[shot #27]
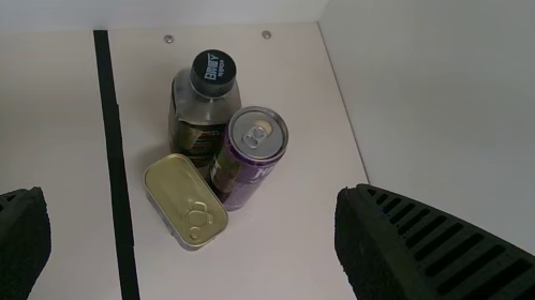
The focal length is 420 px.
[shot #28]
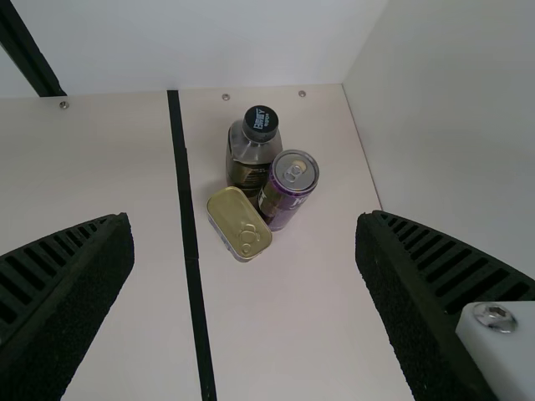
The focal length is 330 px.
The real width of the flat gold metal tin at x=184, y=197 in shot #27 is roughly 0.058 metres.
